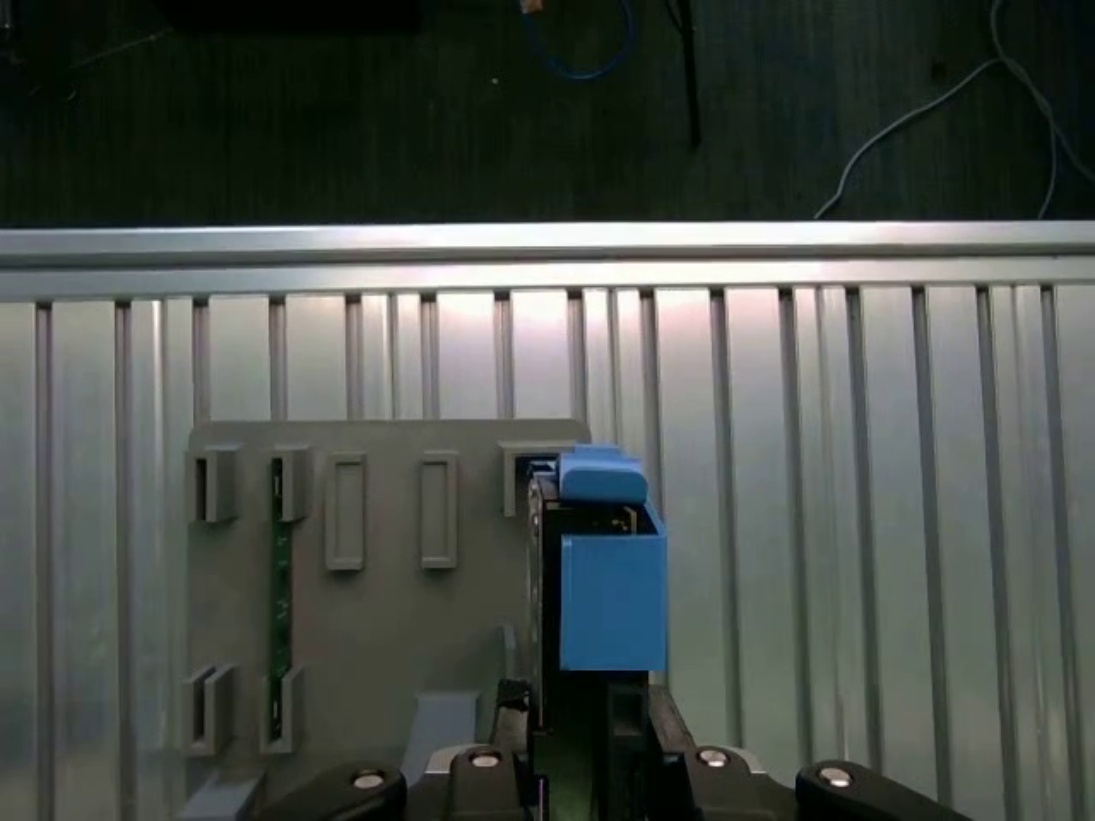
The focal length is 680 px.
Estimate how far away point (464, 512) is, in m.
0.348
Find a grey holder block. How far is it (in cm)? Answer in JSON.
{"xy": [211, 688], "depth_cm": 31.6}
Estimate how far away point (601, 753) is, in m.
0.124
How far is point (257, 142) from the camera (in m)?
1.149
